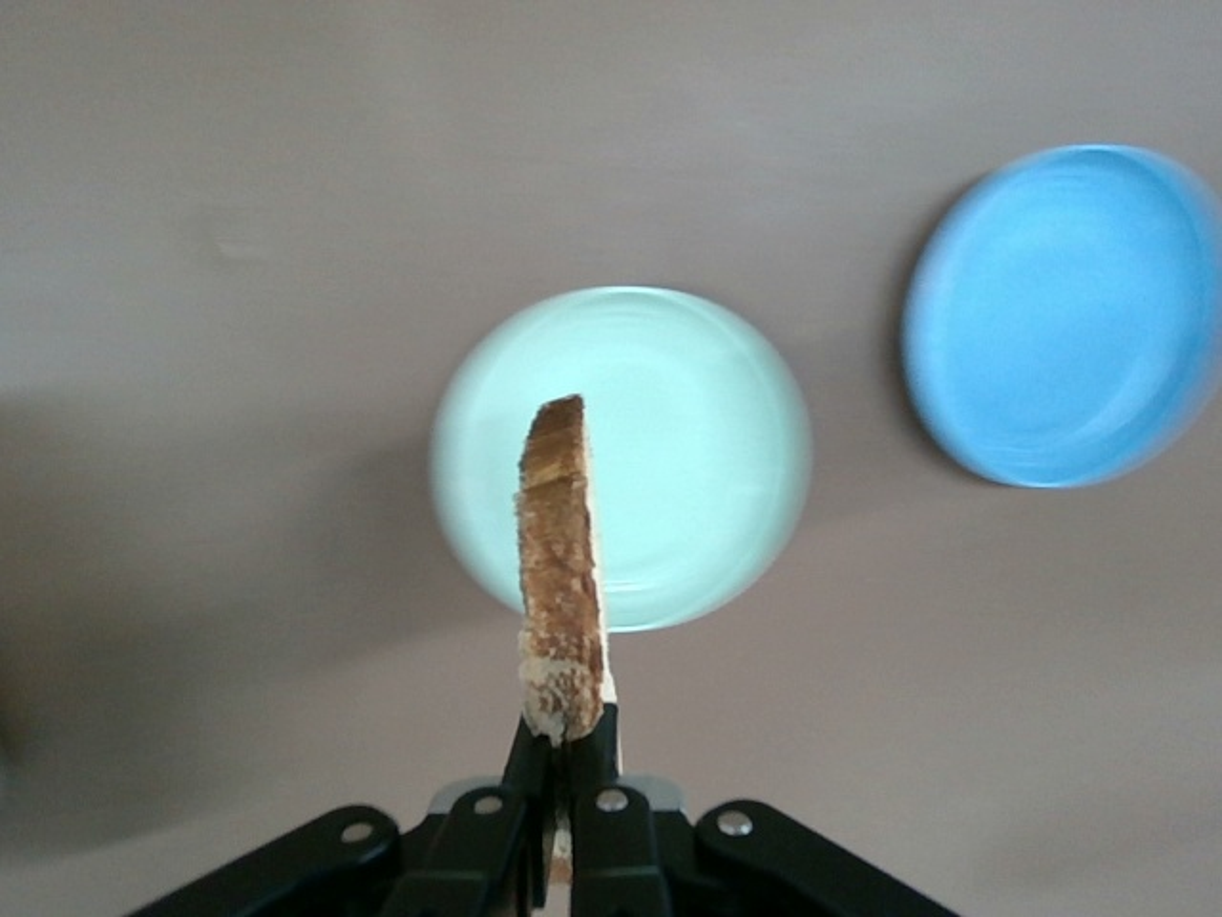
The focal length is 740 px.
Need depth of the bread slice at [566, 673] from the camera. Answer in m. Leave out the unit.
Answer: 0.145
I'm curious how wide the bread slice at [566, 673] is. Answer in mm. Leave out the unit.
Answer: 17
